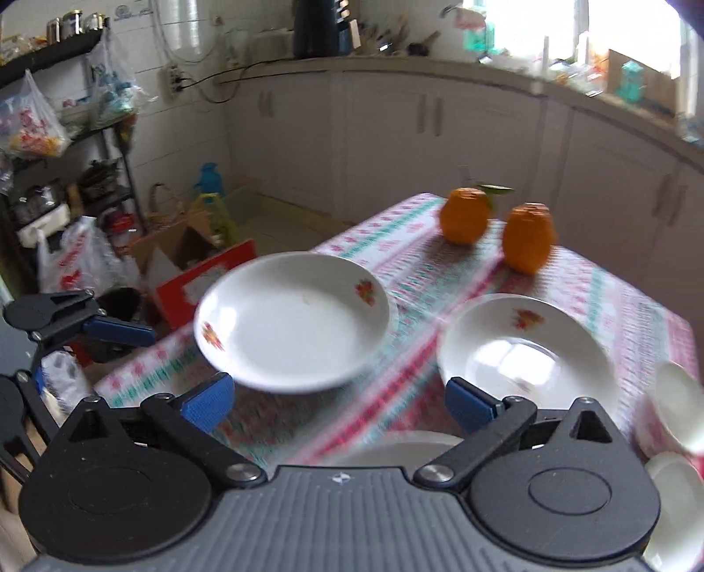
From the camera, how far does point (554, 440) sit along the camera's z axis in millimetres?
62

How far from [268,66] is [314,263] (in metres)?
1.374

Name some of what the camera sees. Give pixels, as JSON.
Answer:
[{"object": "red box", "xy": [203, 282]}]

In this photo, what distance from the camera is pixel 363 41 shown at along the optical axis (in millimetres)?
1154

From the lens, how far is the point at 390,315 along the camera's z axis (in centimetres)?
28.4

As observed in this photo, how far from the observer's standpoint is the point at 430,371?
0.916ft

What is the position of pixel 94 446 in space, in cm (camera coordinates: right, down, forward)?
(-5.6, 3.3, 5.3)

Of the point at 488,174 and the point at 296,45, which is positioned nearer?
the point at 488,174

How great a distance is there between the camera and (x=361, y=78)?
1011 millimetres

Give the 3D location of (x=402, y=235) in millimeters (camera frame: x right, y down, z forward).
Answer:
(88, -96, 460)

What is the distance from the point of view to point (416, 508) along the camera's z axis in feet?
0.150

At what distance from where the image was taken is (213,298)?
31.0 centimetres

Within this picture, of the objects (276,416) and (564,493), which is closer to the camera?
(564,493)

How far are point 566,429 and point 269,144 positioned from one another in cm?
171.4

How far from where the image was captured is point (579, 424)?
2.90 inches

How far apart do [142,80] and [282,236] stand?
3.734 ft

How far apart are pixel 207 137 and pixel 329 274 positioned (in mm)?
1672

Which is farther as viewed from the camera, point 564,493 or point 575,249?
point 575,249
